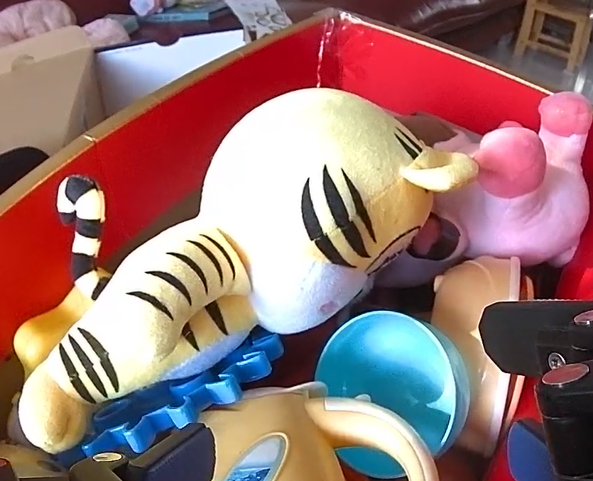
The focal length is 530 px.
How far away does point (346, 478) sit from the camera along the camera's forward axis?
0.21 metres

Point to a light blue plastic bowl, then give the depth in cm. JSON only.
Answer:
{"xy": [393, 381], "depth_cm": 22.4}

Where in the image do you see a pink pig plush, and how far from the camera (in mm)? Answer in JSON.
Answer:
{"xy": [528, 203], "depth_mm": 253}

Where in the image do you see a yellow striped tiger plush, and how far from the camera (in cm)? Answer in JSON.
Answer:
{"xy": [272, 246], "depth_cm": 19.1}

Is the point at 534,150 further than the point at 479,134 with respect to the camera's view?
No

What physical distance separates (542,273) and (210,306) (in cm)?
19.4

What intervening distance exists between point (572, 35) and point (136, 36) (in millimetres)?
2209

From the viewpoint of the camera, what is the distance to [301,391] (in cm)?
21.6

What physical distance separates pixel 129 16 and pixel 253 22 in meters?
0.34

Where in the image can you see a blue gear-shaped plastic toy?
(187,395)

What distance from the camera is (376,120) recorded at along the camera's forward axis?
210mm

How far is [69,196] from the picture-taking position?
21.5 centimetres

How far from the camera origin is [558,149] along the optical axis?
28.2 centimetres

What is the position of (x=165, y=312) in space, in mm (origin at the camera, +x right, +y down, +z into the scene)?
(-43, 23, 171)

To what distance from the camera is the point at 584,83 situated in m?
2.34

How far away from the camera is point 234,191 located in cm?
20.2

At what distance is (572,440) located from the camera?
6.9 cm

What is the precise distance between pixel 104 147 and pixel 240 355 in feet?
0.44

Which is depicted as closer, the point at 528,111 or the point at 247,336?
the point at 247,336

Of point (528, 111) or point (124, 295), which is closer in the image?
point (124, 295)

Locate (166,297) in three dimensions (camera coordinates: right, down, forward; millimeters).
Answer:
(-43, 18, 172)
